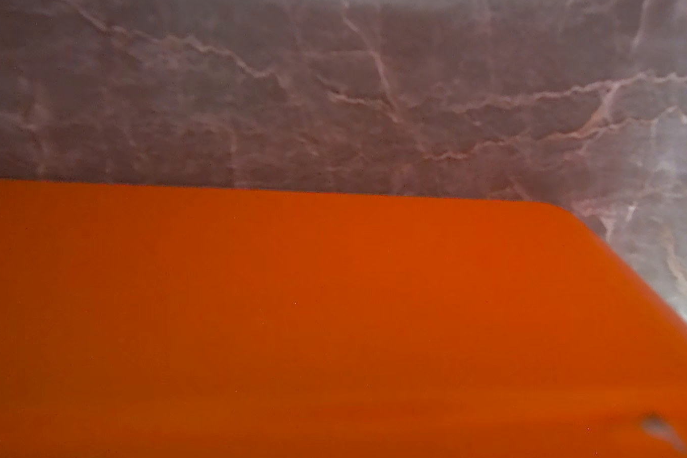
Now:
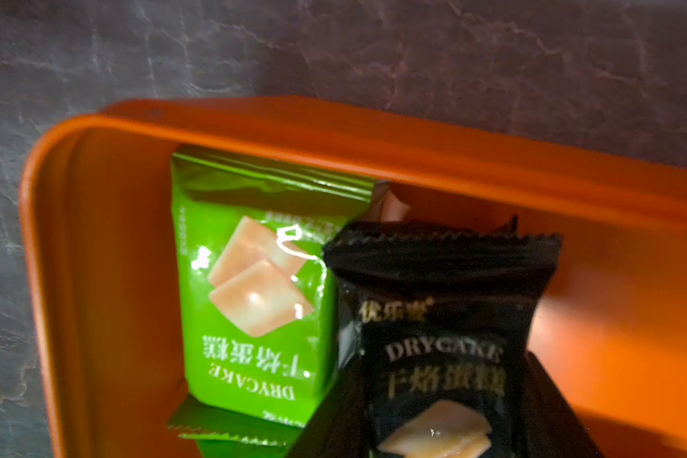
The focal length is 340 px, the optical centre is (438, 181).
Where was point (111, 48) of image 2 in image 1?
out of view
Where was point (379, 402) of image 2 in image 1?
moved
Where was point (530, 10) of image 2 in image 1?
[212, 18]
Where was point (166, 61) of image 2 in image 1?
out of view
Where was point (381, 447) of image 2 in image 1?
moved
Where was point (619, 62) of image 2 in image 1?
[354, 81]
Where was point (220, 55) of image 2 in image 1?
out of view
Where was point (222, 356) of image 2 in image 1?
out of view
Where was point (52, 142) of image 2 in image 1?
out of view
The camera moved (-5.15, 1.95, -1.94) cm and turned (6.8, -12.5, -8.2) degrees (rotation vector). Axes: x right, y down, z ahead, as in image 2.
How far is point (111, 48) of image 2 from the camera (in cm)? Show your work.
Match in image 1: out of view, so can't triangulate
Depth ≈ 11.9 cm
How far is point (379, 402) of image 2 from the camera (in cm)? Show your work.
Match in image 1: it moved, so can't triangulate
Depth ≈ 7.5 cm
